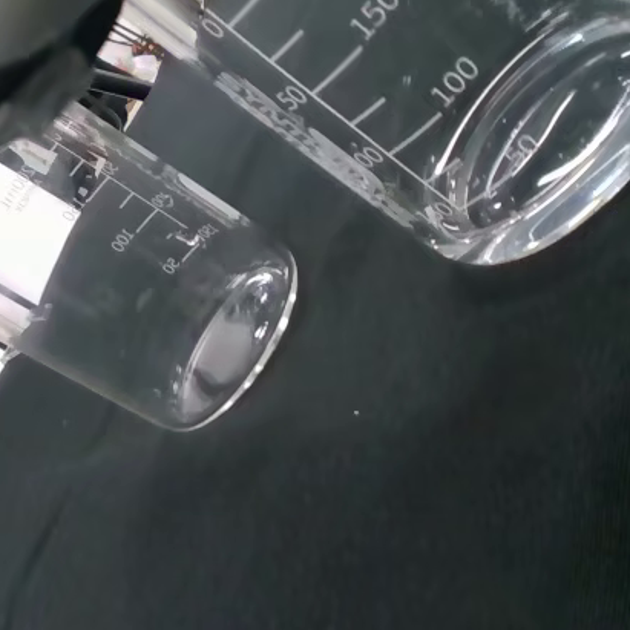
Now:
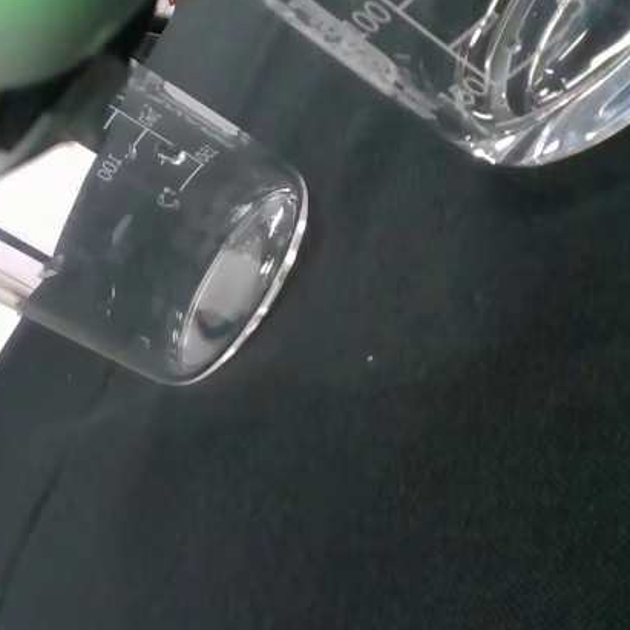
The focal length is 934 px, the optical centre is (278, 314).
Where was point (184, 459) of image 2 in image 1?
[189, 494]
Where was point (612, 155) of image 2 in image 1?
[545, 263]
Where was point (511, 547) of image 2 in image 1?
[468, 556]
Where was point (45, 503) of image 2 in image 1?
[47, 536]
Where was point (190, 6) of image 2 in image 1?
[174, 80]
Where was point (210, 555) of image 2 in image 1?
[218, 574]
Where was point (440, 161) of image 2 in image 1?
[412, 253]
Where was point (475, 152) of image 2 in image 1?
[441, 252]
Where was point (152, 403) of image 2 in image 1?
[154, 447]
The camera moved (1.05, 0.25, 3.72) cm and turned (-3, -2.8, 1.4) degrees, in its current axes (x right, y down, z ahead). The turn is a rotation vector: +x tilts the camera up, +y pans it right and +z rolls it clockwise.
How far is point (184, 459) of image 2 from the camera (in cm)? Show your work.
Match in image 1: (189, 494)
Lens distortion: small
Without the rotation = (189, 494) rotated by (3, 2.8, -1.4) degrees = (239, 445)
Disparity in x = 239 - 184 = 55 px
Pixels from centre = 239 - 278 = -39 px
Depth = (focal length · move right - pixels from centre · move ahead) / disparity = (934 · 1.05 - (-39) · 3.72) / 55 = (980.7 - (-145.08)) / 55 = 1125.78 / 55 = 20.5 cm
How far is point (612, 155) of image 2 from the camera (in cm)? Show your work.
Match in image 1: (545, 263)
Lens distortion: small
Without the rotation = (545, 263) rotated by (3, 2.8, -1.4) degrees = (594, 205)
Disparity in y = 205 - 155 = 50 px
Pixels from centre = 205 - 314 = -109 px
Depth = (focal length · move down - pixels from centre · move ahead) / disparity = (934 · 0.25 - (-109) · 3.72) / 50 = (233.5 - (-405.48)) / 50 = 638.98 / 50 = 12.8 cm
